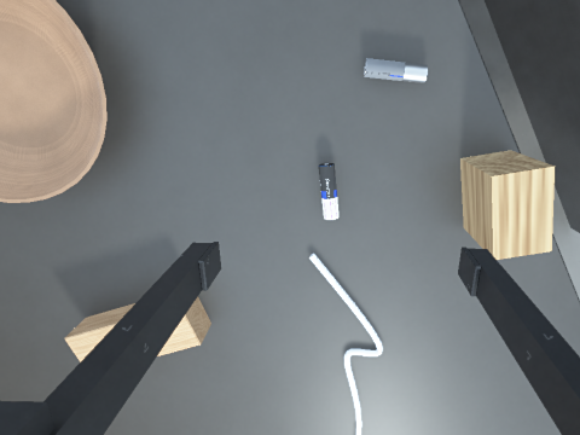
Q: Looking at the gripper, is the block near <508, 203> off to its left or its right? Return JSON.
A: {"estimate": "right"}
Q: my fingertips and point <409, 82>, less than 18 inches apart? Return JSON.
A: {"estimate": true}
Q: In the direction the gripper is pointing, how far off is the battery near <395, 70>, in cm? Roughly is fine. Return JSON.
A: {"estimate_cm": 20}
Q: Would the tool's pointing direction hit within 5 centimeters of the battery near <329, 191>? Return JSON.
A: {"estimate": true}
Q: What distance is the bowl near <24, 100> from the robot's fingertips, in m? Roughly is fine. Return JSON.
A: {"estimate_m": 0.33}
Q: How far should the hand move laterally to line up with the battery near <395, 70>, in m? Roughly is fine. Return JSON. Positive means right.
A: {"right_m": 0.04}
